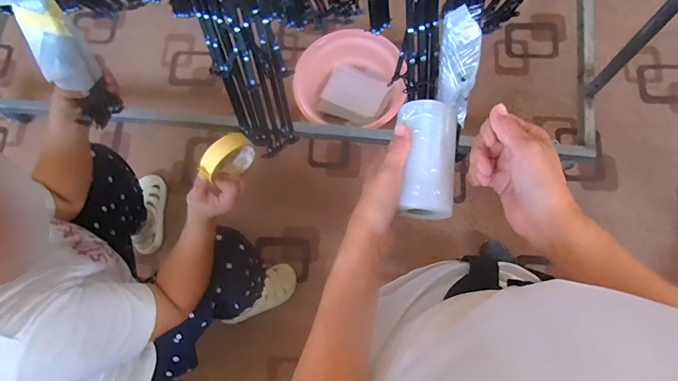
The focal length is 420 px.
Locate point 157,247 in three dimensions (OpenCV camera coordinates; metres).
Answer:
(-0.581, 0.184, 1.376)

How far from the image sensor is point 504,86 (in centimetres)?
146.6

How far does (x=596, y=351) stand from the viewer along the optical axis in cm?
20.0

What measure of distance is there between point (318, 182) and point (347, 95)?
0.313 meters

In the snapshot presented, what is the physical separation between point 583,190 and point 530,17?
25.76 inches

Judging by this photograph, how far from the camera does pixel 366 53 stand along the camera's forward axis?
4.629 ft

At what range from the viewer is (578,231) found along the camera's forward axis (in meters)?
0.314

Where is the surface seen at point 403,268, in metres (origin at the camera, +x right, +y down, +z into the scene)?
(0.202, 0.244, 1.310)

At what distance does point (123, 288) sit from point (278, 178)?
0.682m

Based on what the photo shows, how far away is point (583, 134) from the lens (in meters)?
1.245

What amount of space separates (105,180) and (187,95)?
595 mm

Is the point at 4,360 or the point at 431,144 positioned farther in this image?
the point at 4,360

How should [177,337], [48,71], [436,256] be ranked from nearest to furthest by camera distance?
[48,71]
[177,337]
[436,256]

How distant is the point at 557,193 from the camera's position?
32.0 centimetres

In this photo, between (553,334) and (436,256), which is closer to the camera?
(553,334)

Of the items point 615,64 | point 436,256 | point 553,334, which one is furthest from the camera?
point 436,256

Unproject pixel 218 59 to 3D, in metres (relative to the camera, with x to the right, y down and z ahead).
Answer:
(-0.191, -0.209, 0.687)

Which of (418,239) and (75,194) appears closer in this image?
(75,194)

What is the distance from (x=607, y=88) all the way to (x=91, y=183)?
1.529 meters

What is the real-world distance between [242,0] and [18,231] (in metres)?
0.517

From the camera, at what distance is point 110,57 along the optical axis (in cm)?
156.9

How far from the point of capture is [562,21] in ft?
4.805

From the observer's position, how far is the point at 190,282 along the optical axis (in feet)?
2.582
